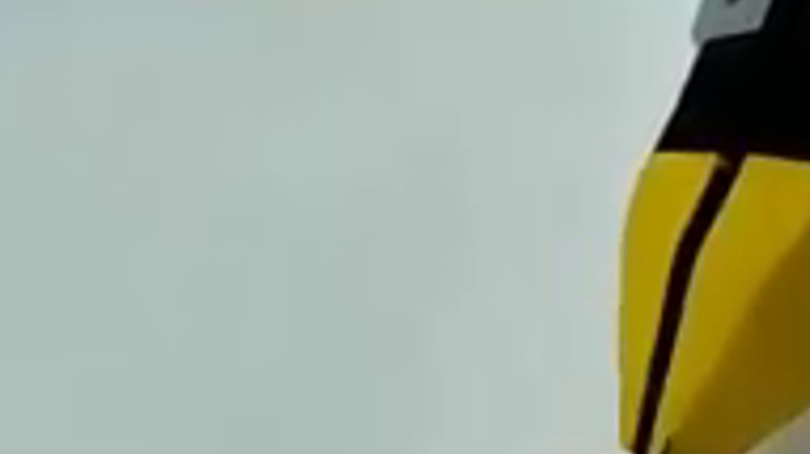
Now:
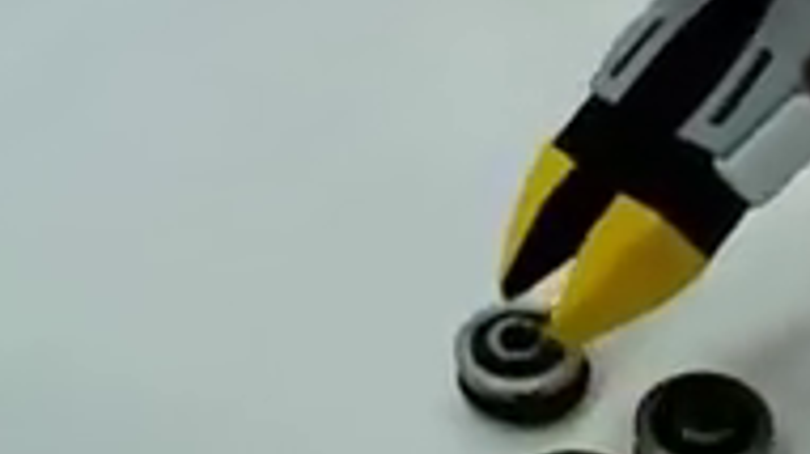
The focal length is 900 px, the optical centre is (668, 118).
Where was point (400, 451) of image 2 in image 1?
out of view
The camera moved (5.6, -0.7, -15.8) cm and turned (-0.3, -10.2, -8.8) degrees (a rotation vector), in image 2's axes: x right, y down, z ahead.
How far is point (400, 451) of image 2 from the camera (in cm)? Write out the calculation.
Same point in image 1: out of view, so can't triangulate
Estimated depth ≈ 26.3 cm
